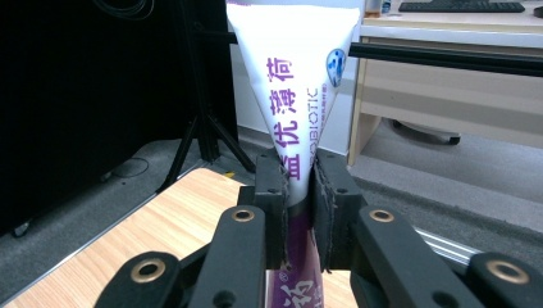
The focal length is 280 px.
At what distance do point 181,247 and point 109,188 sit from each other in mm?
1346

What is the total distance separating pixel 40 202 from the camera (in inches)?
49.31

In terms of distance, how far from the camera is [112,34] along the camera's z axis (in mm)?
1228

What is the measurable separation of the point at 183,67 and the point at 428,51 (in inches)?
40.18

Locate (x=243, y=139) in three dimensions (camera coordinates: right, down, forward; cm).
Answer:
(-17.6, -9.4, 182.1)

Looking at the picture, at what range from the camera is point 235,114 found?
157.9cm

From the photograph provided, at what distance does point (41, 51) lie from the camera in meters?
1.05

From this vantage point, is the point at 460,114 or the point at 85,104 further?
the point at 85,104

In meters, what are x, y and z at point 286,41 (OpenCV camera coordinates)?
(0.004, -0.032, 0.081)

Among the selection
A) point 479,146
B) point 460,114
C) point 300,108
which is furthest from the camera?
point 479,146

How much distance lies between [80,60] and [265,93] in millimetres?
1401

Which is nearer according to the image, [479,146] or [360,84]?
[360,84]

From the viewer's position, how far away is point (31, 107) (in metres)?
1.09

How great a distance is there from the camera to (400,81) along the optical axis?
1.17m

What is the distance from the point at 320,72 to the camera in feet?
0.27

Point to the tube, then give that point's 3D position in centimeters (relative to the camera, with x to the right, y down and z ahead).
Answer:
(295, 77), at (0.7, -2.3, 8.3)

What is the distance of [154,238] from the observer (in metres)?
0.43

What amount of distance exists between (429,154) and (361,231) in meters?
1.72
